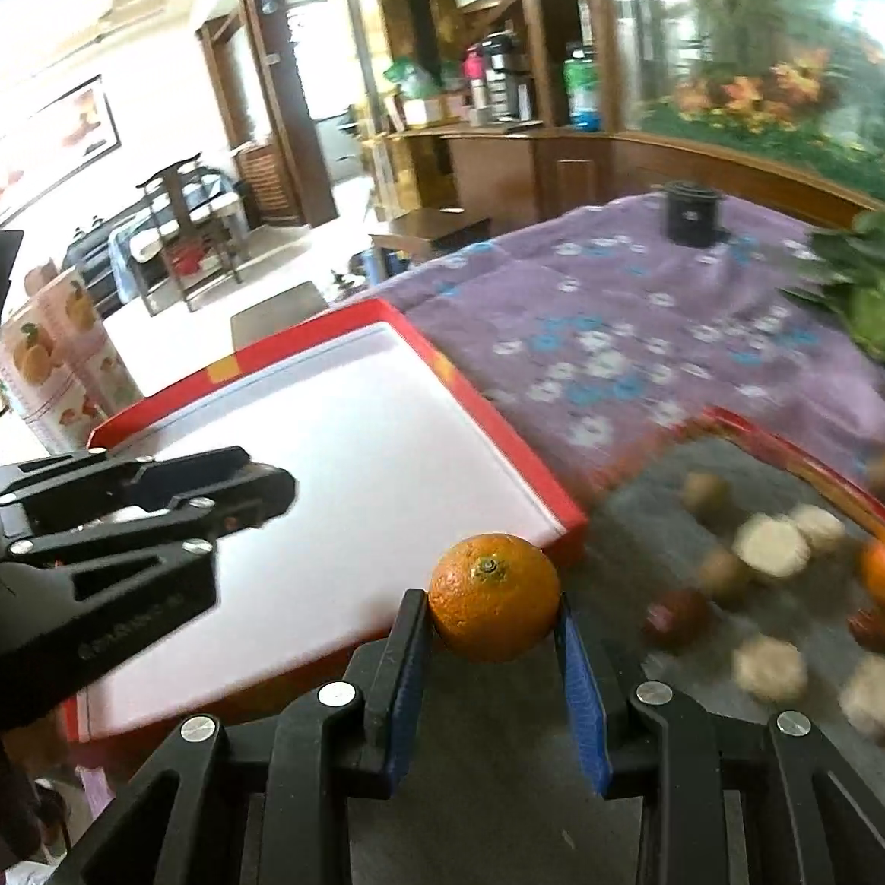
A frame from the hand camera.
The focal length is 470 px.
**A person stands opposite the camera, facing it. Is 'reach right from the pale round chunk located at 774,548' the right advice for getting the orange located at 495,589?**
yes

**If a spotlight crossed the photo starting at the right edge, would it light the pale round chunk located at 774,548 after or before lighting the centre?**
before

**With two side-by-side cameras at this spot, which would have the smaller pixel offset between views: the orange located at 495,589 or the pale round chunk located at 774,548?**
the pale round chunk

